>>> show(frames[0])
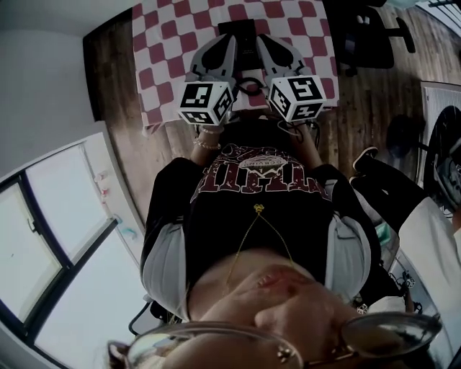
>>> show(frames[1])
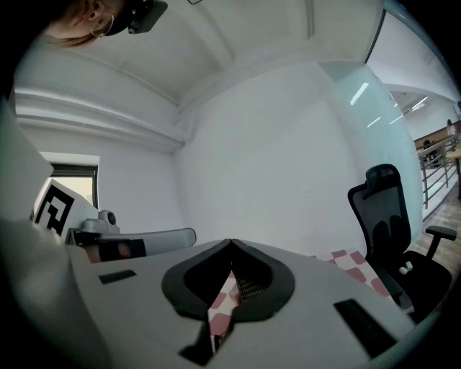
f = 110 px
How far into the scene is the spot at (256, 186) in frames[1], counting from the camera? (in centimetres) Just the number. 109.5
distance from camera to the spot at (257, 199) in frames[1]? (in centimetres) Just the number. 108.8
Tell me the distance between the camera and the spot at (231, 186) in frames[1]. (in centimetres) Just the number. 120.5
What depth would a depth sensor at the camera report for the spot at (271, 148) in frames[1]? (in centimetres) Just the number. 102.2
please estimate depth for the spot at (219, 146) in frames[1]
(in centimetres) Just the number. 126.6
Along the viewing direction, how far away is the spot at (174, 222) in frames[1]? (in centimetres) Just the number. 141.5
